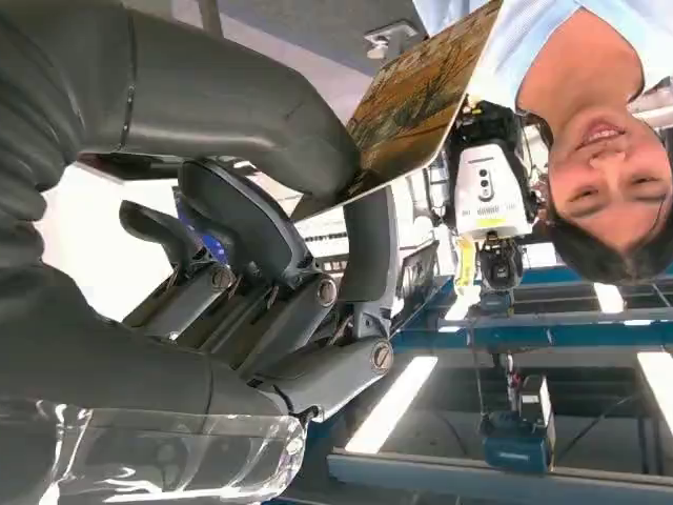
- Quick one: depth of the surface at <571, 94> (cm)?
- Approximately 60cm.
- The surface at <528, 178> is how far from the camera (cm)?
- Looks like 180cm.
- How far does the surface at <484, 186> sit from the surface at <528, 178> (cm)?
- Best guess: 19cm.
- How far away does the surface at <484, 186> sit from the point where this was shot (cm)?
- It's roughly 179cm from the lens.
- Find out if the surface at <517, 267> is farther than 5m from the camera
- No.
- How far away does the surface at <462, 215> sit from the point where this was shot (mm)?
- The depth is 1844mm.
